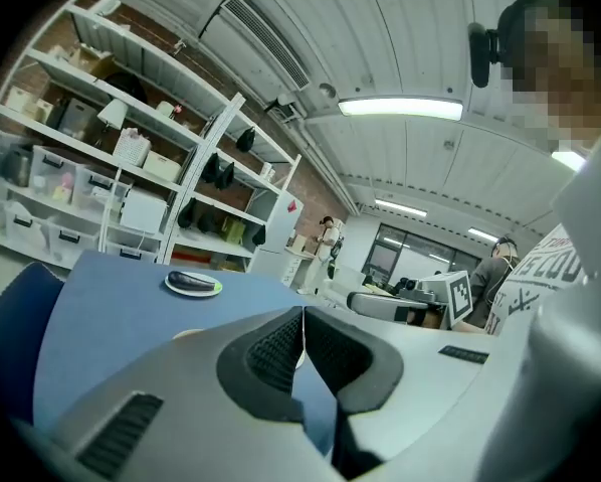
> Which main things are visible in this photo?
Gripper, blue table, shelves, storage bins, ceiling lights, people
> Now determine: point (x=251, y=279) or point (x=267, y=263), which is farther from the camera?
Point (x=267, y=263)
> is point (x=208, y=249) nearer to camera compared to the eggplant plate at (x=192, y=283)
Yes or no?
No
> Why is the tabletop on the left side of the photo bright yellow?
The tabletop on the left is blue, not bright yellow.
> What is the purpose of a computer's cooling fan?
A cooling fan moves air to carry heat away from the computer's components.
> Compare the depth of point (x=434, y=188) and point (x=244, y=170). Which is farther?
Point (x=434, y=188)
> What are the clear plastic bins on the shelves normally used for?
They are normally used for storing and organizing items.
